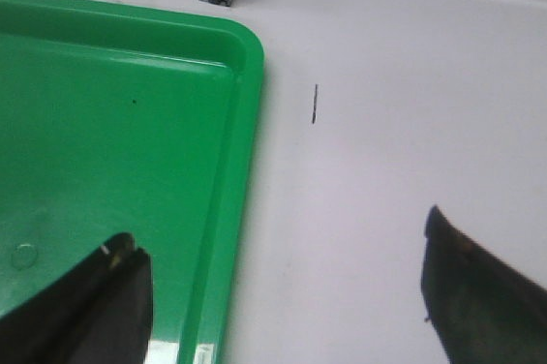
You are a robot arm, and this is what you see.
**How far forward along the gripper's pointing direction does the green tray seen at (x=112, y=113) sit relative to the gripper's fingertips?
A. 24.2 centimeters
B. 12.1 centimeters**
A.

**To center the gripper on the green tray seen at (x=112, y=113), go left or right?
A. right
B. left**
B.

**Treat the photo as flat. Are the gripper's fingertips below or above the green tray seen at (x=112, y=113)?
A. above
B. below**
B.

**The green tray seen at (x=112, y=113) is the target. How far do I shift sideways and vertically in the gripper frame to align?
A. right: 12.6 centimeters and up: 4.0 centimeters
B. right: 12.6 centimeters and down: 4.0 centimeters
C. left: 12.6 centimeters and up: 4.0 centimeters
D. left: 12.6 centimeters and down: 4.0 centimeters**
D.

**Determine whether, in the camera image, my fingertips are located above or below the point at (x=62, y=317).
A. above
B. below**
A.

